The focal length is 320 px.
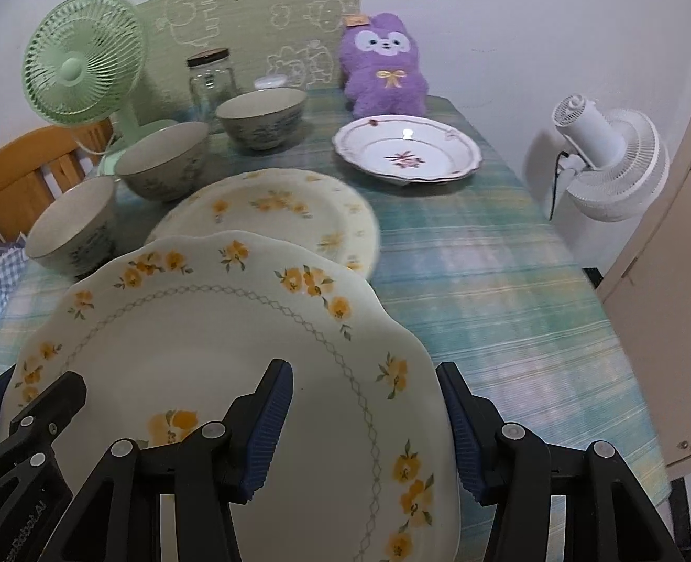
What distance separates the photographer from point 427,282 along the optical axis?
256mm

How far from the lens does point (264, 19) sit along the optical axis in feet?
1.412

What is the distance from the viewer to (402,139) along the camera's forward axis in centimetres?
40.8

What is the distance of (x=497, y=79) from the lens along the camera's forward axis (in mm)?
538

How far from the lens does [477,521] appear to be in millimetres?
139

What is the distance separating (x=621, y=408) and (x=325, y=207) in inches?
12.06

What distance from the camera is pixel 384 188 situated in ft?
1.121

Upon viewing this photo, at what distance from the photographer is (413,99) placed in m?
0.446

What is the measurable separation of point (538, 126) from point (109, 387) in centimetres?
88.2

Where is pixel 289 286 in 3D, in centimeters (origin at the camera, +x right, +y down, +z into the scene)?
(-2.6, 0.2, 14.7)

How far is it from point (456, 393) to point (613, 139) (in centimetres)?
67.7

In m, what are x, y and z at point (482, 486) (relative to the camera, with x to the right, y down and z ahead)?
(0.032, 0.050, 0.061)

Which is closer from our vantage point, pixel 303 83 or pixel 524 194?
pixel 524 194

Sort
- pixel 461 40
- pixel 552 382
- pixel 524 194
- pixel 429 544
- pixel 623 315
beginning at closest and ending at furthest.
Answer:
pixel 429 544 < pixel 552 382 < pixel 524 194 < pixel 461 40 < pixel 623 315

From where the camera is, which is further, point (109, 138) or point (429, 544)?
point (109, 138)

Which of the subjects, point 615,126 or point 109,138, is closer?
point 615,126

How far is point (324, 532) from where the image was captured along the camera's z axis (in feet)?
0.317

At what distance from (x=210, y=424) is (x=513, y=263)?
0.274 m

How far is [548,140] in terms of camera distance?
25.50 inches

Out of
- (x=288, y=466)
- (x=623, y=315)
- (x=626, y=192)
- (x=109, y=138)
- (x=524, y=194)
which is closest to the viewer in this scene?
(x=288, y=466)

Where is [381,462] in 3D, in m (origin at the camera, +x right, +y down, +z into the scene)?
(0.012, 0.066, 0.103)

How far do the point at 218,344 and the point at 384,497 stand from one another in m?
0.103

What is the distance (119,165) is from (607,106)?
103.1 cm
